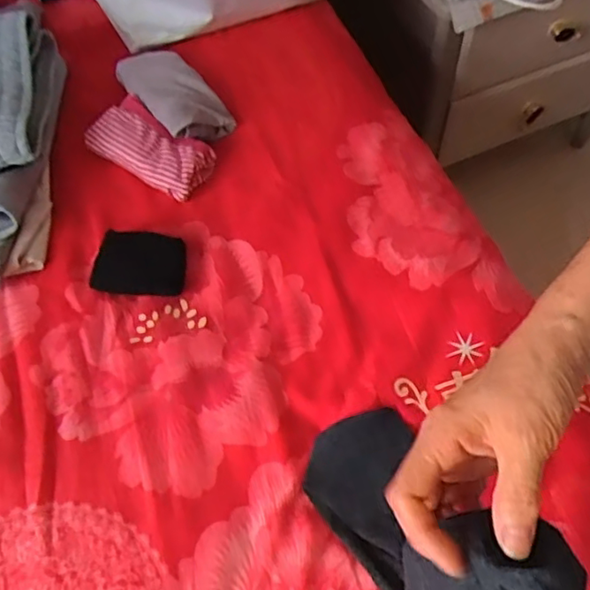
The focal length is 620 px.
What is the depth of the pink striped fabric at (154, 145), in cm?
65.5
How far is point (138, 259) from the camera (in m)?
0.583
